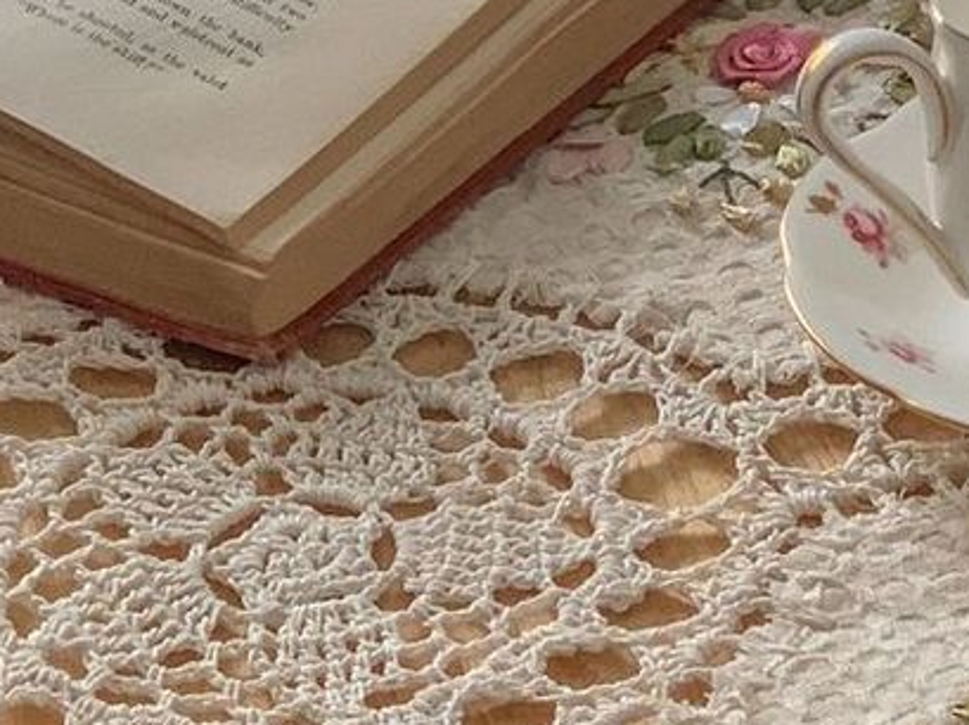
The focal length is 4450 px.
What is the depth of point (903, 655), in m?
0.773
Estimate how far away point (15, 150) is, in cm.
88.0
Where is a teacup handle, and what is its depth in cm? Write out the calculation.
Location: (932, 124)
Endpoints: (842, 31), (967, 297)
Apparent span = √((967 − 842)² + (297 − 31)²) = 294 px
Actual span ≈ 5.4 cm
Distance = focal length × actual span / apparent span = 4450 × 5.4 / 294 = 81.7 cm
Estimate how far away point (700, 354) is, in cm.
85.2
